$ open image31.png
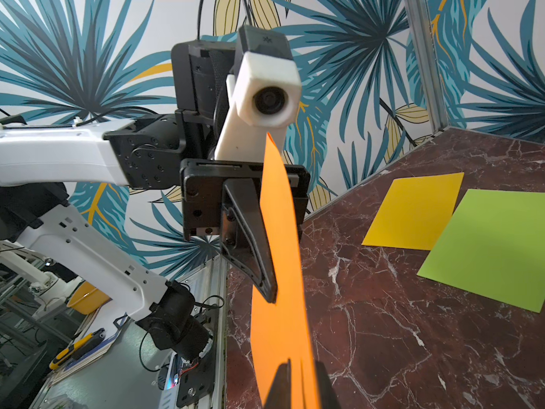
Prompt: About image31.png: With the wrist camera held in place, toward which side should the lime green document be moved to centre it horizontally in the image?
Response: left

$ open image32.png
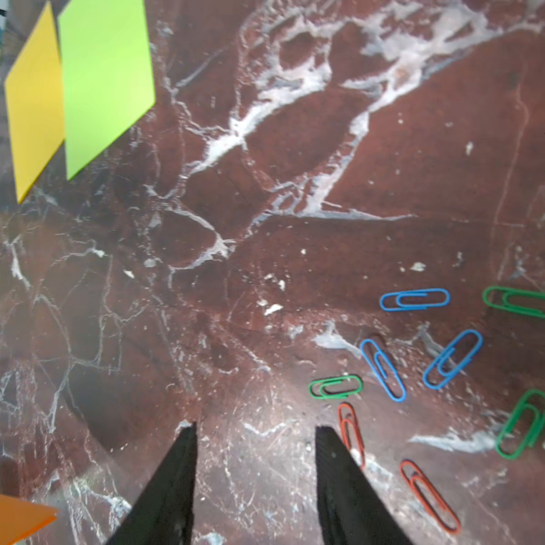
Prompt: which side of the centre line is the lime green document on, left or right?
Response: left

